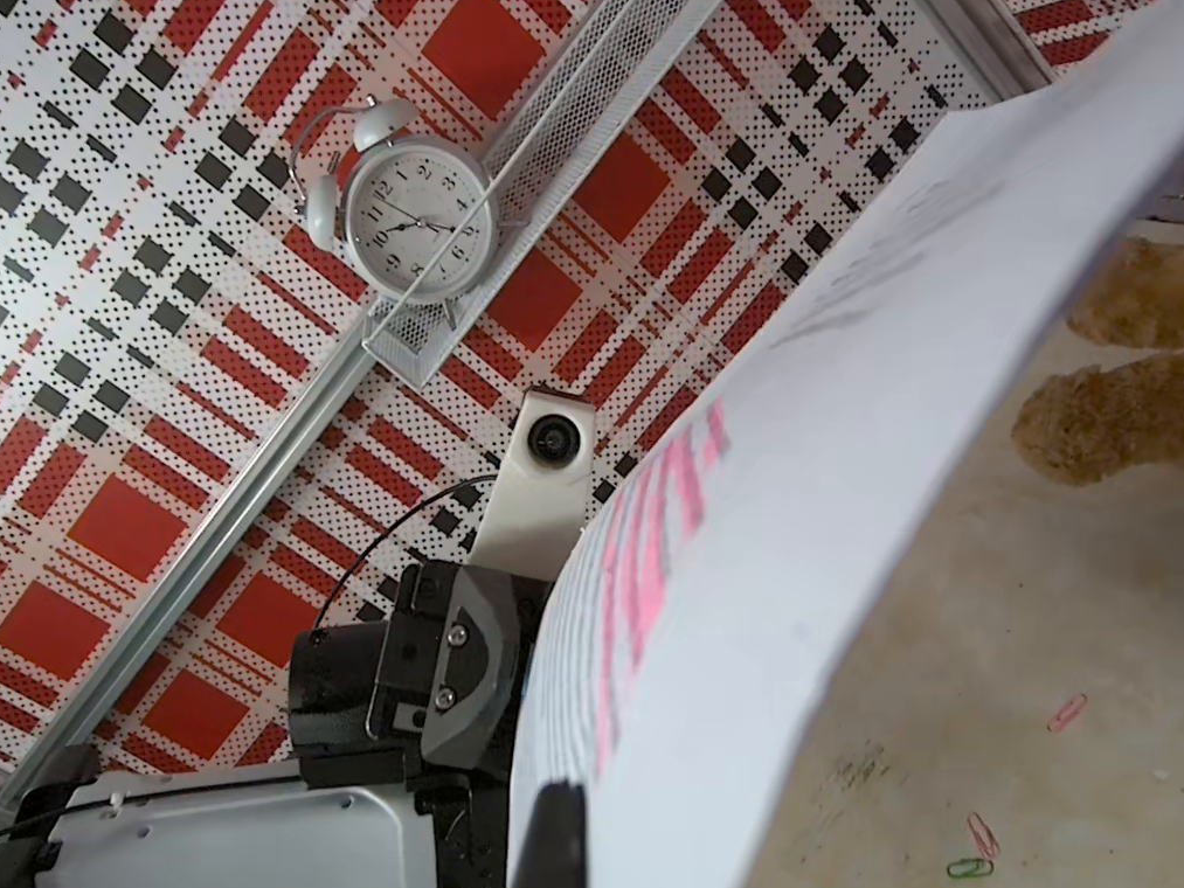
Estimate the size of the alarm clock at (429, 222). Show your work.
True size ~ 11.0 cm
Edge pixels: (355, 168), (488, 265)
Size in the image = sqrt((488 - 355)**2 + (265 - 168)**2) = 165 px
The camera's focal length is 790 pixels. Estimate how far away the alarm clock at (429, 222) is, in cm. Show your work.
Depth = focal length * true size / size in the image = 790 * 11.0 / 165 = 52.7 cm
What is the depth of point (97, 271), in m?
0.609
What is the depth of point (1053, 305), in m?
0.061
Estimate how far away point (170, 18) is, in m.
0.574
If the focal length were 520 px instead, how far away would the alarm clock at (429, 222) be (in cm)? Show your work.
Depth = focal length * true size / size in the image = 520 * 11.0 / 165 = 34.7 cm
